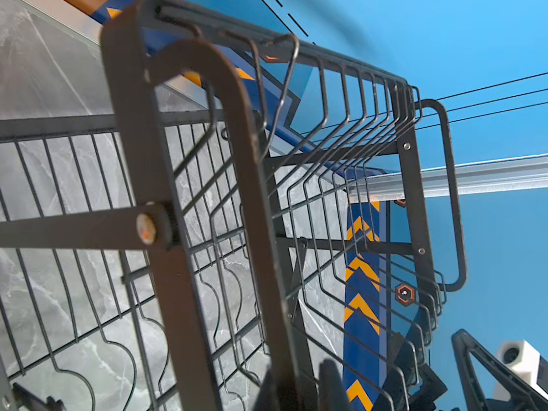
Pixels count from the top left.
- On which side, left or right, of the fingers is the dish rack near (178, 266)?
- left
